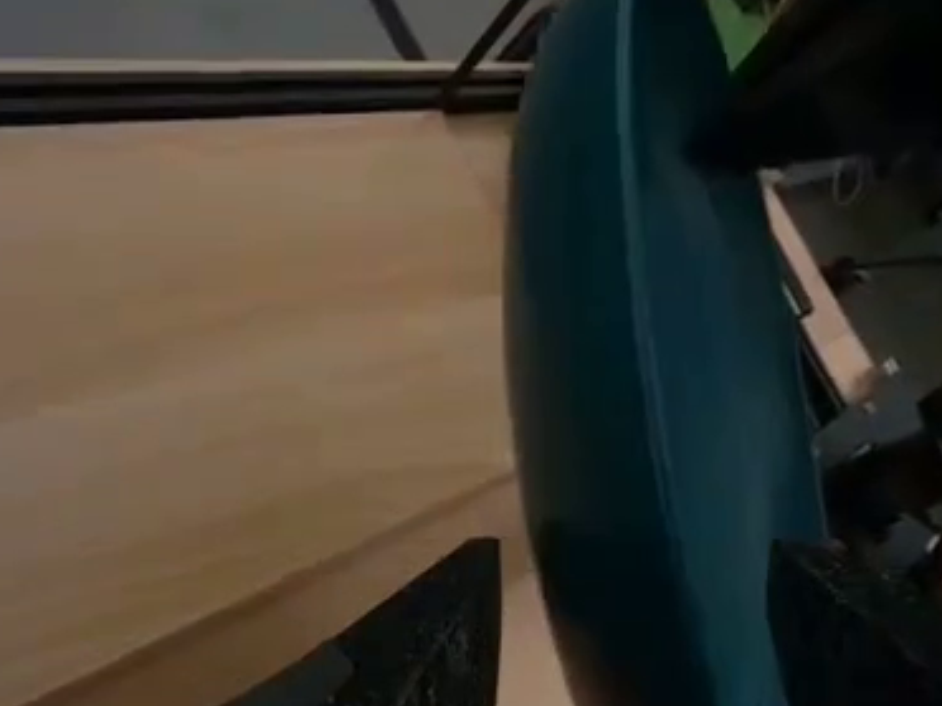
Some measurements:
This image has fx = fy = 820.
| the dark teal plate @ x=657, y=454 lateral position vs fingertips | right 1 millimetre |
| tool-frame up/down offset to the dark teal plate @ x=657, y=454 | up 17 millimetres |
